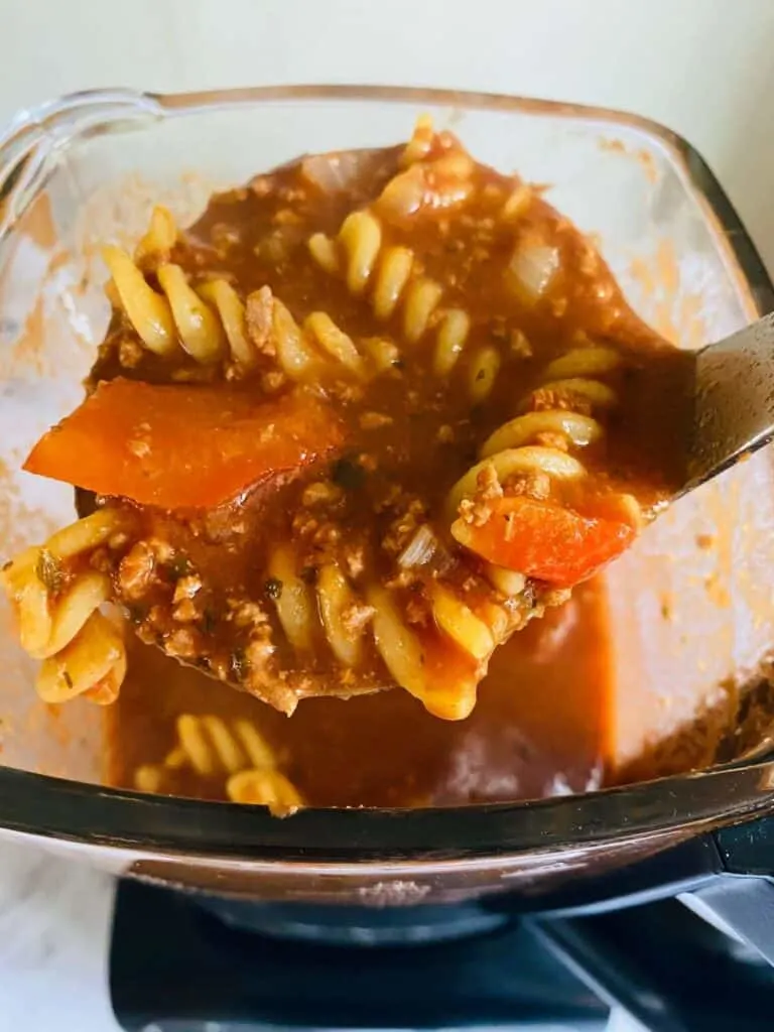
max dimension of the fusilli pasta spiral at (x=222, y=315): 4.3 cm
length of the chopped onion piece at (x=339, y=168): 1.3 cm
